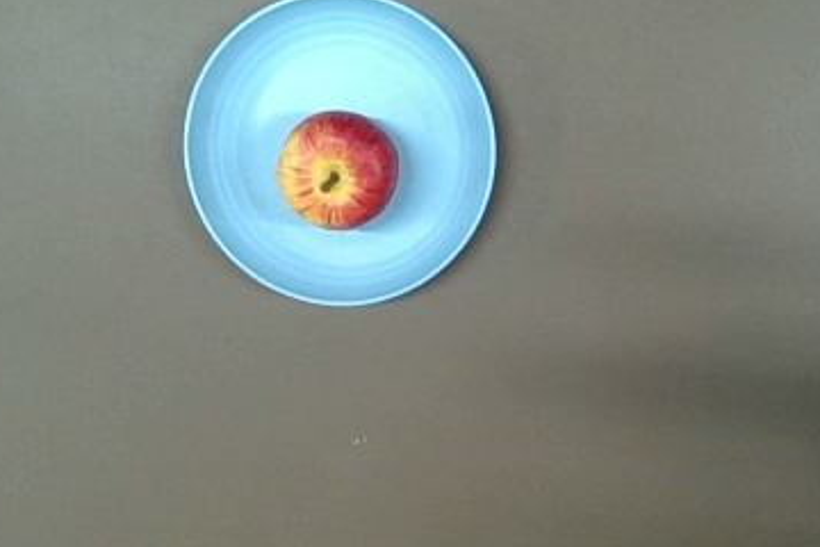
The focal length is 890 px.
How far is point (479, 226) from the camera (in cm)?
59.4
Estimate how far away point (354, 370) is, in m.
0.612
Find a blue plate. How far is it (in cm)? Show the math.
Pixel: (356, 51)
Endpoints: (185, 148), (495, 148)
Size in the image = 495 − 185 = 310 px
Real size ≈ 19.8 cm
Distance = focal length × real size ÷ size in the image = 890 × 19.8 ÷ 310 = 56.8 cm
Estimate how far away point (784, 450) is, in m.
0.623
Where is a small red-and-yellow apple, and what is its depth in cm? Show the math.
Pixel: (335, 162)
Endpoints: (279, 170), (397, 170)
Size in the image = 397 − 279 = 118 px
Real size ≈ 7.0 cm
Distance = focal length × real size ÷ size in the image = 890 × 7.0 ÷ 118 = 52.8 cm
